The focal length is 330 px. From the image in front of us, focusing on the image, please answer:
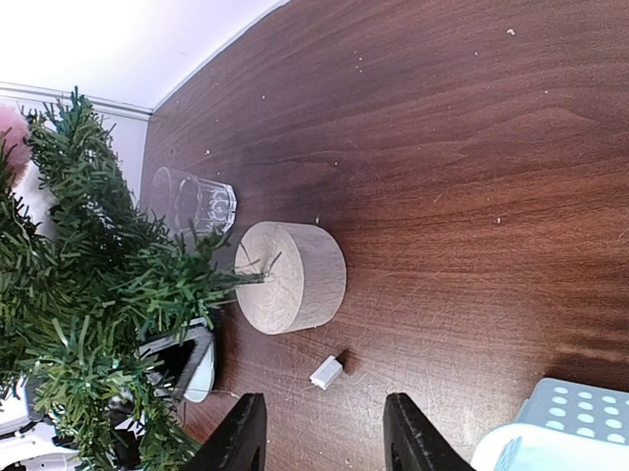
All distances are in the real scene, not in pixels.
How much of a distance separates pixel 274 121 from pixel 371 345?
252 mm

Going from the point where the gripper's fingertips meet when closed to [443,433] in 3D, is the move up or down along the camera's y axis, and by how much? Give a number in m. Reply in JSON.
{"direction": "down", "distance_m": 0.093}

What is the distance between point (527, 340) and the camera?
0.172 meters

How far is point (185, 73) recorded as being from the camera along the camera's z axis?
572 mm

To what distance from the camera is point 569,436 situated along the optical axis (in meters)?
0.086

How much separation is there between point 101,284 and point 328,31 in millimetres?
307

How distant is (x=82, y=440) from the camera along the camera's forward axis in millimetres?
140

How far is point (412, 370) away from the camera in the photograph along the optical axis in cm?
22.7

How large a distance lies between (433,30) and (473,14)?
0.118 feet

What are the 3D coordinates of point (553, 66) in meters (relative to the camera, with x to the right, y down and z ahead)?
(0.153, -0.109, 0.161)

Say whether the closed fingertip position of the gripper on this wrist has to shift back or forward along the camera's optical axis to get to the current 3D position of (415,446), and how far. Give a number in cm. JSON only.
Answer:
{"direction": "back", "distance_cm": 2.8}

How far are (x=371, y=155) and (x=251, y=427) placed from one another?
22.6 cm

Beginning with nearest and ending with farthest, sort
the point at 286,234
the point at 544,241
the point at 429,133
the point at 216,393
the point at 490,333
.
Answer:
the point at 544,241 → the point at 490,333 → the point at 429,133 → the point at 286,234 → the point at 216,393

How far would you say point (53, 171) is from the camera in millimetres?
149

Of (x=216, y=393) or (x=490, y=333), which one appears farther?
(x=216, y=393)

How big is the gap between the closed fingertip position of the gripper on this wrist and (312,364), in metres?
0.217

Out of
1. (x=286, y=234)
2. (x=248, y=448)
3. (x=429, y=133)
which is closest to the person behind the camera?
(x=248, y=448)

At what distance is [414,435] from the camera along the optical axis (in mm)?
67

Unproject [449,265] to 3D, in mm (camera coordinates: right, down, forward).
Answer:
(88, 22, 214)

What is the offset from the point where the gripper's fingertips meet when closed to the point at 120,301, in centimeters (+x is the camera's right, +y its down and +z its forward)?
(-10.7, -1.8, 6.0)

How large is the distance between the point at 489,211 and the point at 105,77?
740 millimetres

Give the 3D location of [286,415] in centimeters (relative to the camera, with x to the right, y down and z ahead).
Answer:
(-3.5, 19.5, 32.0)

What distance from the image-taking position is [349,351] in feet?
0.881

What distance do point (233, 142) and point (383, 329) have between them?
0.299 metres

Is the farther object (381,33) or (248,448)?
(381,33)

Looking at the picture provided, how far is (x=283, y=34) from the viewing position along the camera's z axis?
355 mm

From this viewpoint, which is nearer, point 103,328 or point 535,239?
point 103,328
